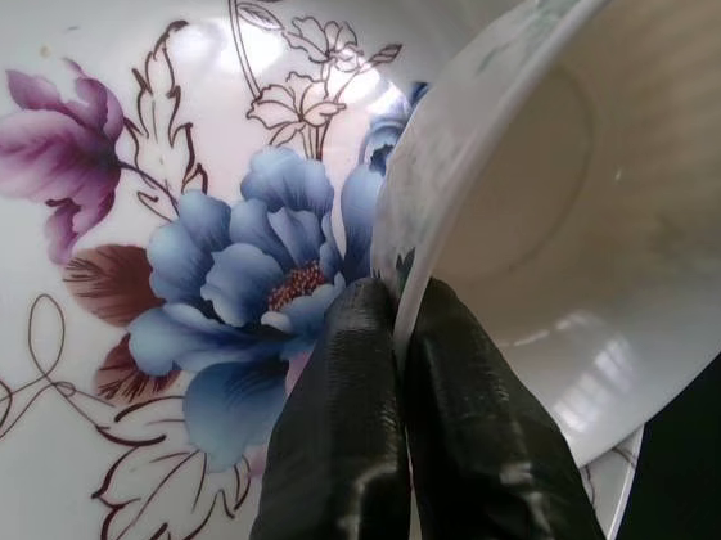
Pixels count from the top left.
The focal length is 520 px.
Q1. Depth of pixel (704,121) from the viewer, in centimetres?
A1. 12.4 centimetres

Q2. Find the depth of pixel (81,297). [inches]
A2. 4.2 inches

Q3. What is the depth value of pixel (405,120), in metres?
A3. 0.144 metres

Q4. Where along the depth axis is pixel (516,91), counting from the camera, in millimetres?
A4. 67 millimetres

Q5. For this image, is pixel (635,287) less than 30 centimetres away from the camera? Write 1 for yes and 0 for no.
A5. 1

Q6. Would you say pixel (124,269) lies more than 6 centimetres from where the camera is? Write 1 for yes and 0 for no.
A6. 1

